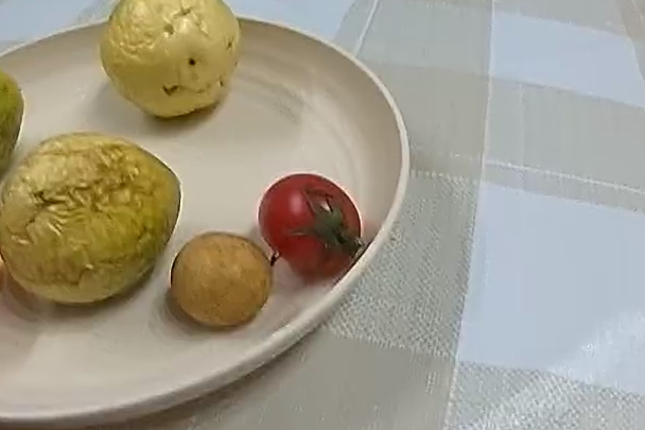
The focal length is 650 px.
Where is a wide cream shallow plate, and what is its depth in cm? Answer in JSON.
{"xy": [344, 99], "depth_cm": 23.9}
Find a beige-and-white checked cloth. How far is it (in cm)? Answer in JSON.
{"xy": [577, 290], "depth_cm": 18.7}
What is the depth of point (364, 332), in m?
0.19
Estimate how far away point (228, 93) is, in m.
0.27
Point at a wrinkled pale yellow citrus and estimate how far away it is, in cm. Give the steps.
Position in the image: (86, 218)
Endpoints: (56, 304), (112, 137)
Size in pixels = sqrt((112 - 56)**2 + (304 - 137)**2) = 176 px
Physical size ~ 5.0 cm
Distance from the camera = focal length * physical size / size in pixels = 650 * 5.0 / 176 = 18.5 cm
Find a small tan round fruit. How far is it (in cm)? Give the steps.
Position in the image: (222, 279)
Endpoints: (170, 281), (274, 281)
Size in pixels = 274 - 170 = 104 px
Physical size ~ 2.8 cm
Distance from the camera = focal length * physical size / size in pixels = 650 * 2.8 / 104 = 17.5 cm
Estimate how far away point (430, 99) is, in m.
0.26
